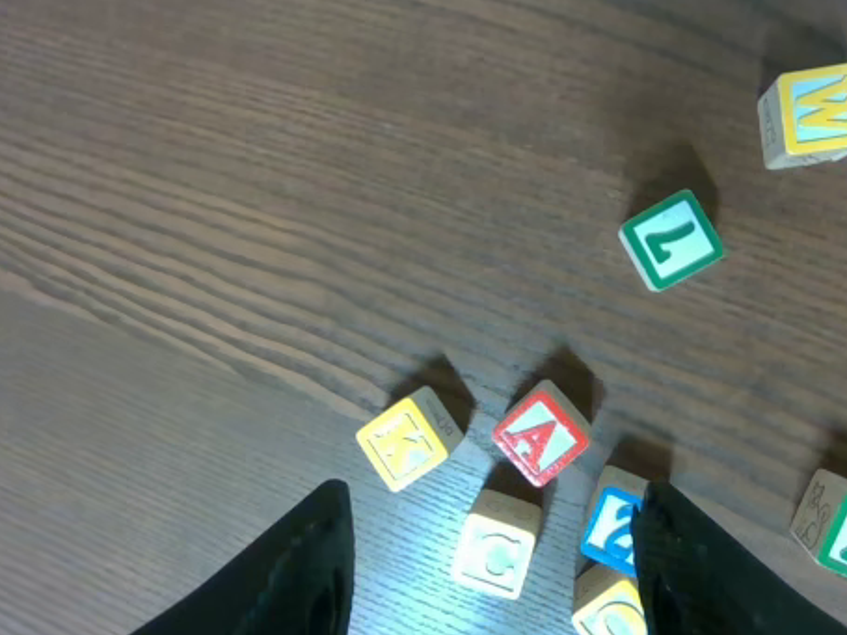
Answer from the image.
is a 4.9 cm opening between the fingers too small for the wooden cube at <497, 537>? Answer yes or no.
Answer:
no
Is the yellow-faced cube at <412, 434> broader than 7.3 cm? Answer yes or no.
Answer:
no
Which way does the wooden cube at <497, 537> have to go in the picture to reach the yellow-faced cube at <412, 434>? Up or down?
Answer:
up
